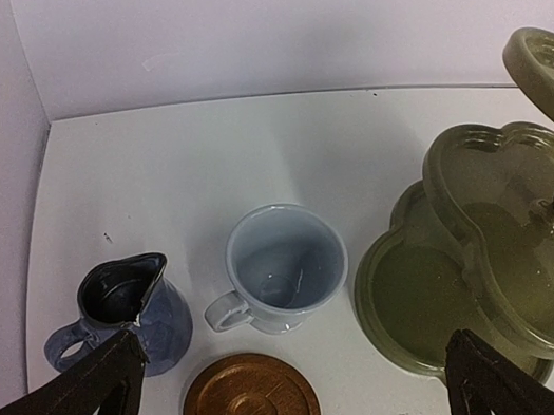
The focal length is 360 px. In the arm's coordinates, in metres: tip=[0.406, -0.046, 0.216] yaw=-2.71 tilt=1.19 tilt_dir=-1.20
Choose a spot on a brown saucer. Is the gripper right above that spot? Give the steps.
Brown saucer: pixel (247, 392)
Where the gripper would land: (255, 408)
Gap right in the picture ≈ -0.008 m
Gap up in the picture ≈ 0.014 m
Picture right, in the arm's axes = (cos(yaw), sin(yaw)) = (cos(-2.71), sin(-2.71)) = (-0.908, -0.418)
Picture up, in the arm's axes = (-sin(yaw), cos(yaw)) = (0.418, -0.908)
Move = gap right × picture right + gap up × picture up = -0.008 × (-0.908, -0.418) + 0.014 × (0.418, -0.908) = (0.013, -0.009) m
Target = tip + move = (0.406, -0.046) + (0.013, -0.009) = (0.419, -0.055) m
Distance to move = √(0.013² + (-0.009)²) = 0.016 m
Lined up (within 0.02 m)? 0.016 < 0.02, so yes
